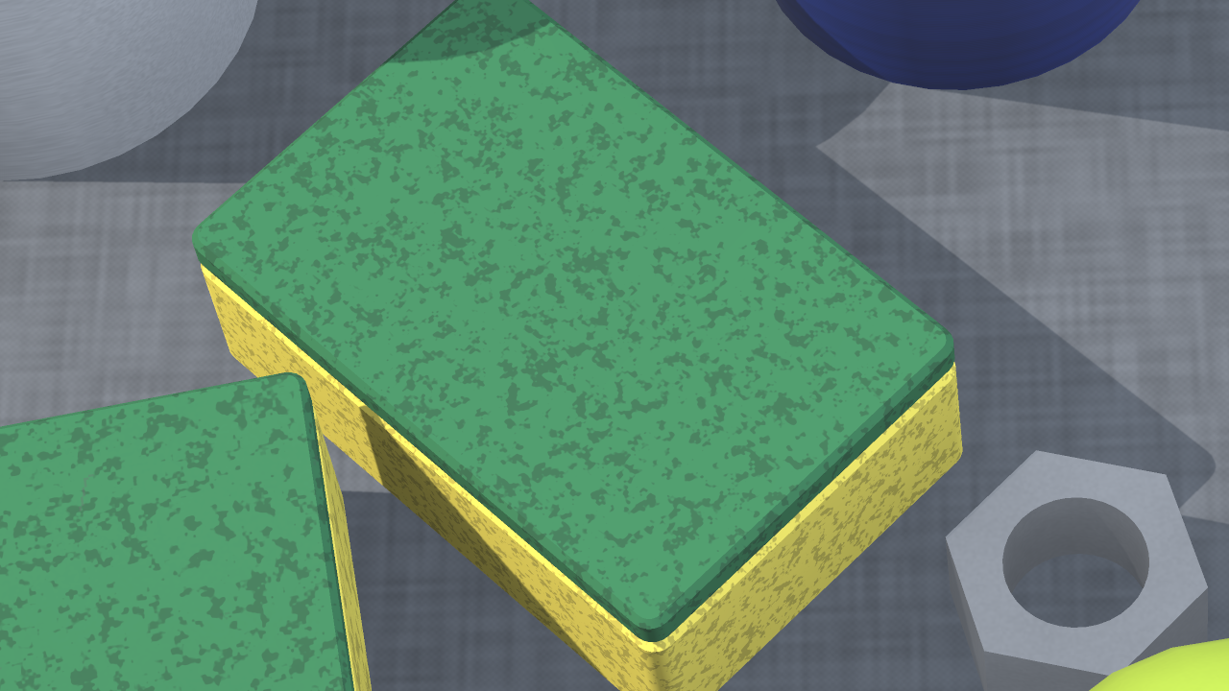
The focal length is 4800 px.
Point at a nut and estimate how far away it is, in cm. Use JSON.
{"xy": [1063, 524], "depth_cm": 67.5}
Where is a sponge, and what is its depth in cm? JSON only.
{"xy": [585, 345], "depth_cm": 66.9}
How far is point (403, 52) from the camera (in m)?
0.697
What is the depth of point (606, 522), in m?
0.655
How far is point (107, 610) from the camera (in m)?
0.653
